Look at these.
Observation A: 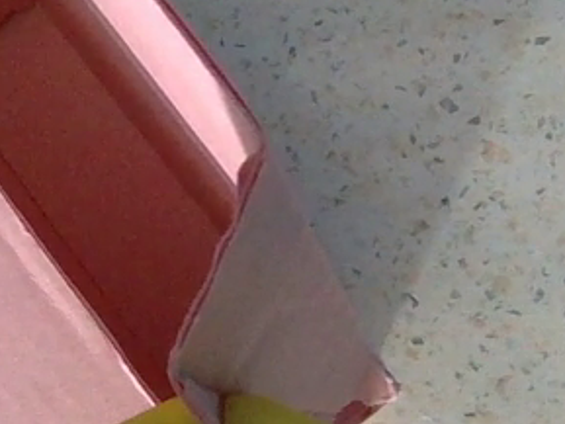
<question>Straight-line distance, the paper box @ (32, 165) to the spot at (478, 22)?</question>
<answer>13.0 centimeters</answer>
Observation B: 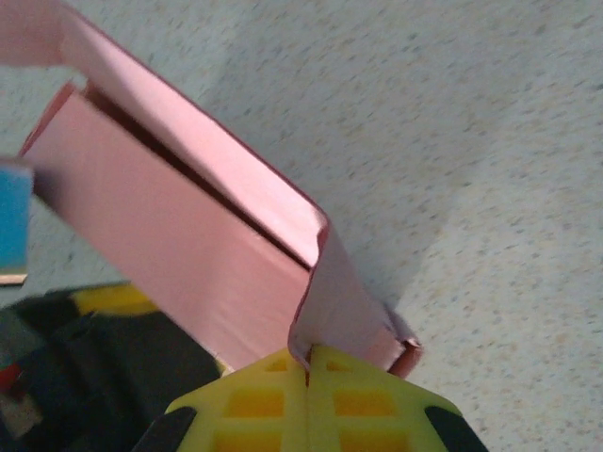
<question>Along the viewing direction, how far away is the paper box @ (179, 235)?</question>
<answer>12.5 centimeters</answer>
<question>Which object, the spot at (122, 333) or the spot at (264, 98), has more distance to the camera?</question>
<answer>the spot at (264, 98)</answer>
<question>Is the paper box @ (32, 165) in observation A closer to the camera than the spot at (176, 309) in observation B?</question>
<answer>nope</answer>
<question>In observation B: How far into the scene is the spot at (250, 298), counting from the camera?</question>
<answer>12.1 centimeters</answer>
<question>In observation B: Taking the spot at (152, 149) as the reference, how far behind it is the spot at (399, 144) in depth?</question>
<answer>8.6 centimeters</answer>
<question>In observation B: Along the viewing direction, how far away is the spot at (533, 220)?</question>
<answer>20.2 centimeters</answer>
